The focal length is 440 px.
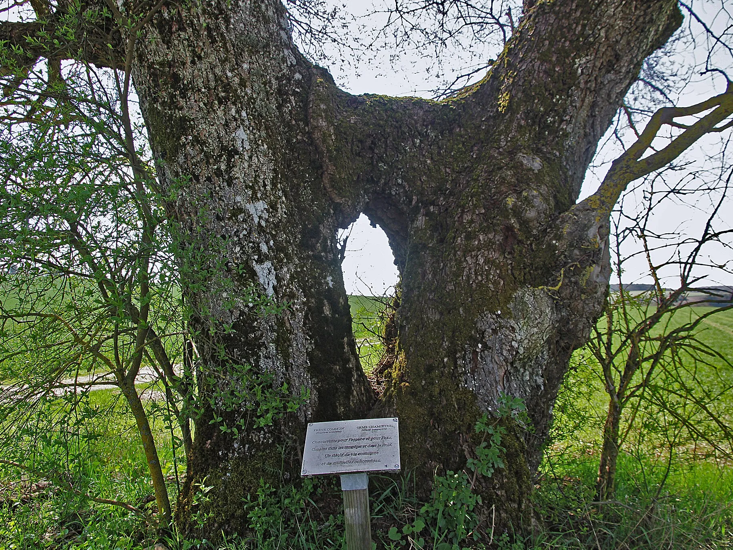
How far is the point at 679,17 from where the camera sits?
281cm

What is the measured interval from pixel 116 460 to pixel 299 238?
2.57m

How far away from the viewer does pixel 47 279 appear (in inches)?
83.7

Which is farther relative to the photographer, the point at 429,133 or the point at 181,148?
the point at 429,133

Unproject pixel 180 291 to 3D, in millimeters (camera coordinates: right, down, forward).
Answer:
(-925, 80, 2233)

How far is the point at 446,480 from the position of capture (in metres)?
2.25

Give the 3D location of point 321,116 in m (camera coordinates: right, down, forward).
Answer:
(-0.29, -1.04, 2.92)

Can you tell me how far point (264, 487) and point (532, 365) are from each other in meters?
1.63

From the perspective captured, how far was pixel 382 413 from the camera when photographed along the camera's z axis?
107 inches

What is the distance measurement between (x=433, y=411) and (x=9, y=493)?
3043mm

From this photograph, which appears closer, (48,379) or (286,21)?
(48,379)

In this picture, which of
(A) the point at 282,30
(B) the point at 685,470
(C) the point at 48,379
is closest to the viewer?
(C) the point at 48,379

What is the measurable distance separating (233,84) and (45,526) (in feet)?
9.02

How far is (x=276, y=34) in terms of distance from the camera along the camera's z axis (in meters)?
2.89

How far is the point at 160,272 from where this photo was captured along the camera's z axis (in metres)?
2.08

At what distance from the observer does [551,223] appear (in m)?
2.59

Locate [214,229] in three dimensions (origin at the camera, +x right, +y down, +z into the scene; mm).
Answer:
(-839, -252, 2482)

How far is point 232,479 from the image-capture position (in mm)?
2452

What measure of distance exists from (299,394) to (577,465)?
2401 millimetres

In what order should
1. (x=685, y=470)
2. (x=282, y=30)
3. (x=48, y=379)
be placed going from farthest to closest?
(x=685, y=470)
(x=282, y=30)
(x=48, y=379)

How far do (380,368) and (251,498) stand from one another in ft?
5.00

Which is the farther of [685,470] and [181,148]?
[685,470]

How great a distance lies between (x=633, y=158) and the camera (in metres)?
2.60
